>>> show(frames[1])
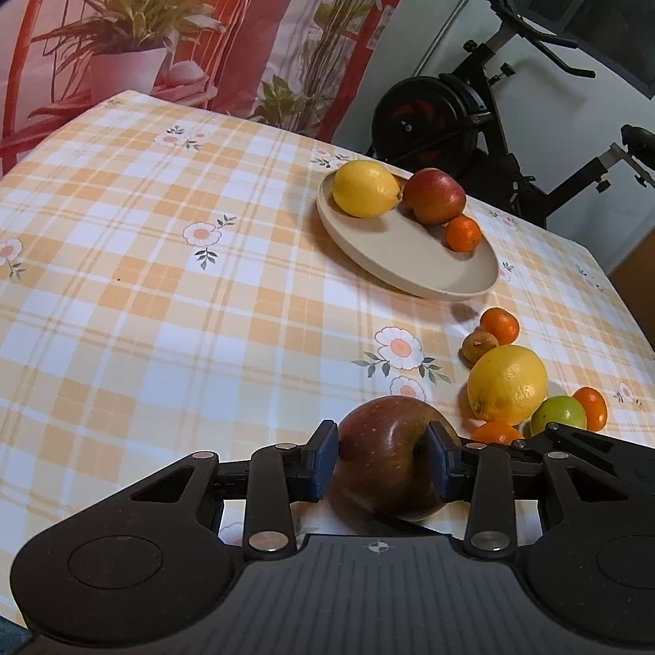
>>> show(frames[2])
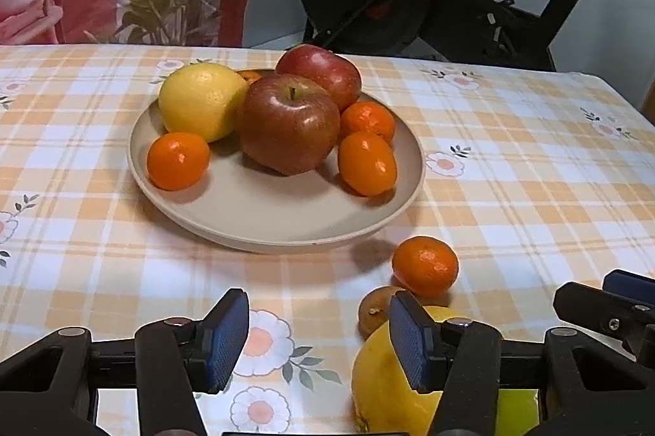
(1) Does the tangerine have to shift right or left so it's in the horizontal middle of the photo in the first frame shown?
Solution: left
